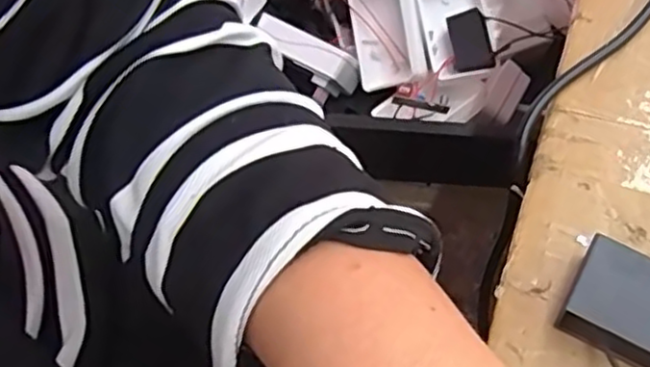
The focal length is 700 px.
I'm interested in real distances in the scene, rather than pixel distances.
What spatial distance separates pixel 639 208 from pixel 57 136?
0.651 feet

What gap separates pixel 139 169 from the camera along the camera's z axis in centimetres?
23.3

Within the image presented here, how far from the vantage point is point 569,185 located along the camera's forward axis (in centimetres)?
23.6

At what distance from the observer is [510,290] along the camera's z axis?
8.69 inches

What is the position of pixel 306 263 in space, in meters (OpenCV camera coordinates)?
(-0.004, 0.021, 0.188)

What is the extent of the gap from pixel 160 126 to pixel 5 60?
0.054 meters

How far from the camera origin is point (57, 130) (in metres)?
0.252

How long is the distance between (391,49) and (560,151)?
14.69 inches

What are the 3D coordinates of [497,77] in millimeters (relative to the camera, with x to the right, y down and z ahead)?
(145, -88, 570)

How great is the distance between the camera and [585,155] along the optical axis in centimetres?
24.0

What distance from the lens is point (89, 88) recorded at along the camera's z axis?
0.800 ft

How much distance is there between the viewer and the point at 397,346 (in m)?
0.166

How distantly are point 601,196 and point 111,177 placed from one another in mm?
162

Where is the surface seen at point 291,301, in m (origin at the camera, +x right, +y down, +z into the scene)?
(-0.008, 0.030, 0.185)

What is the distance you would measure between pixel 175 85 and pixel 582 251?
14.1 cm

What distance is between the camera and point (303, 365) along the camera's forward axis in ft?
0.567

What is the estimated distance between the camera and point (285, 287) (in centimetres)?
18.8

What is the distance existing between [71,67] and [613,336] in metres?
0.187
